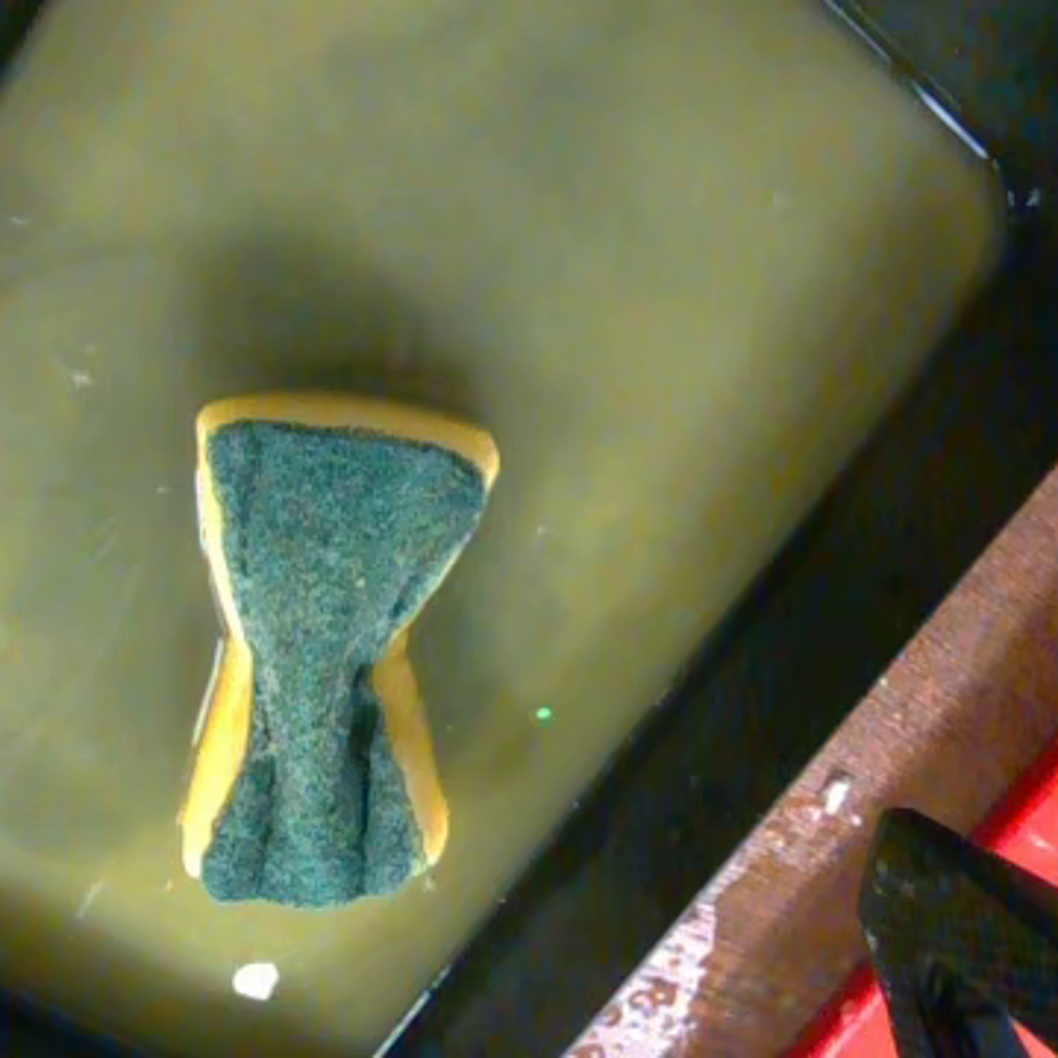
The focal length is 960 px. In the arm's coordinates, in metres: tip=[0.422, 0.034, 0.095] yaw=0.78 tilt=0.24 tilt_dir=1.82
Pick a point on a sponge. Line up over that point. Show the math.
Sponge: at (342, 480)
Going straight down, the gripper lands at: (340, 618)
Gap right in the picture: about 0.000 m
Gap up in the picture: about 0.024 m
Picture right, in the arm's axes = (cos(yaw), sin(yaw)) = (cos(0.78), sin(0.78)) = (0.711, 0.703)
Picture up, in the arm's axes = (-sin(yaw), cos(yaw)) = (-0.703, 0.711)
Move = gap right * picture right + gap up * picture up = 0.000 * (0.711, 0.703) + 0.024 * (-0.703, 0.711) = (-0.017, 0.017) m
Target = tip + move = (0.422, 0.034) + (-0.017, 0.017) = (0.405, 0.051) m
Length of the move = sqrt((-0.017)^2 + 0.017^2) = 0.024 m
Lined up before the move (within 0.02 m)? 0.024 >= 0.02, so no
